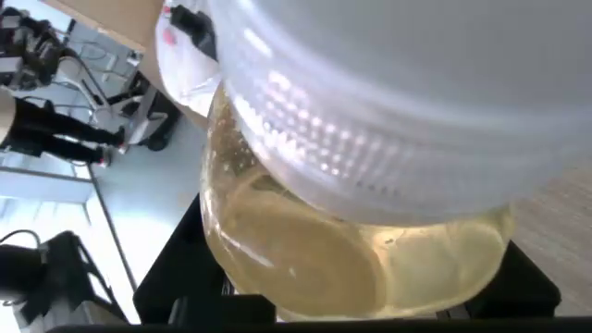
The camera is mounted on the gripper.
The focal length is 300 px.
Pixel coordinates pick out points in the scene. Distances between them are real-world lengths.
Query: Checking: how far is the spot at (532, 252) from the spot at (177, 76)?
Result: 0.520 meters
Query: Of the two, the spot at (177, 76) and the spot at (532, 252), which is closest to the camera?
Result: the spot at (532, 252)
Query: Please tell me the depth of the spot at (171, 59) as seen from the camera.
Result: 0.504 meters
